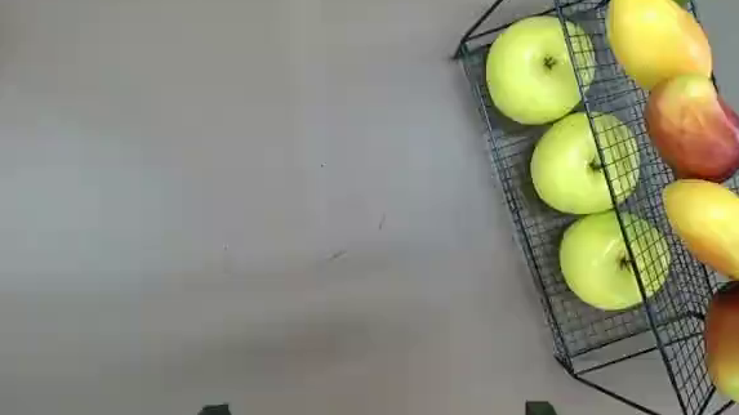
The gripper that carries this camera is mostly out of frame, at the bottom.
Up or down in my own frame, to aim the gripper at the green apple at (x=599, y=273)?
down
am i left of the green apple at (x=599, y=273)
yes
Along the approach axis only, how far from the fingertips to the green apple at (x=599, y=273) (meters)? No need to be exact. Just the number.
0.37
